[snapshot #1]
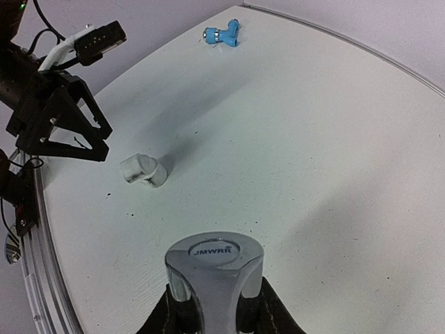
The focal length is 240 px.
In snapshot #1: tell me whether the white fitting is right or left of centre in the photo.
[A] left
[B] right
[A] left
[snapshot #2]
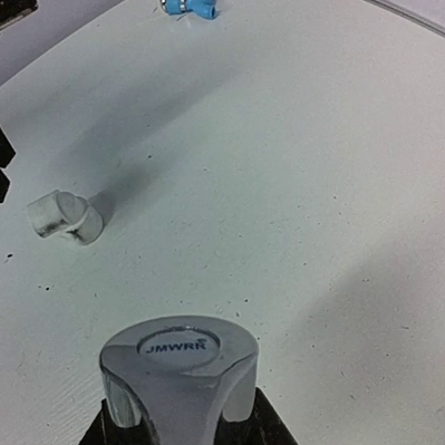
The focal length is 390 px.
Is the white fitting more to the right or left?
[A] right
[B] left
[B] left
